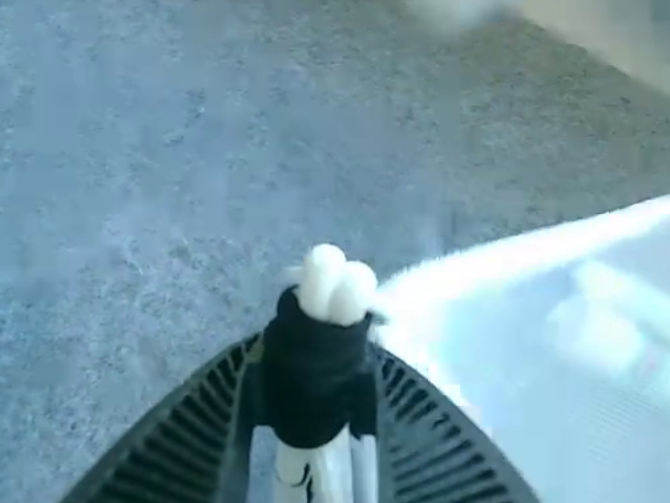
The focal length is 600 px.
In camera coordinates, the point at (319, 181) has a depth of 0.348 m.
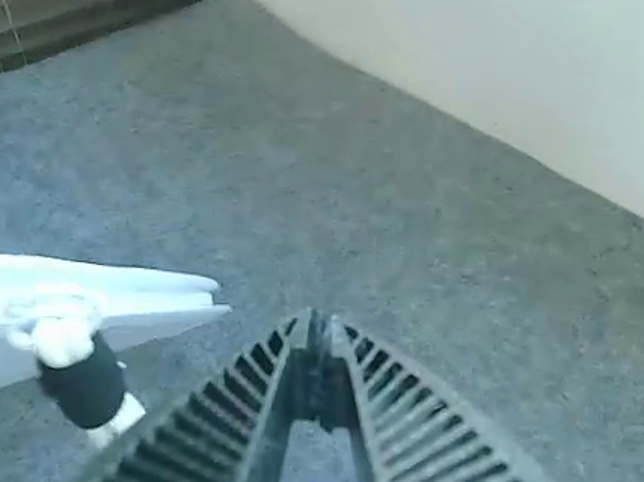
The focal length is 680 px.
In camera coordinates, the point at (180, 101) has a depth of 0.533 m.
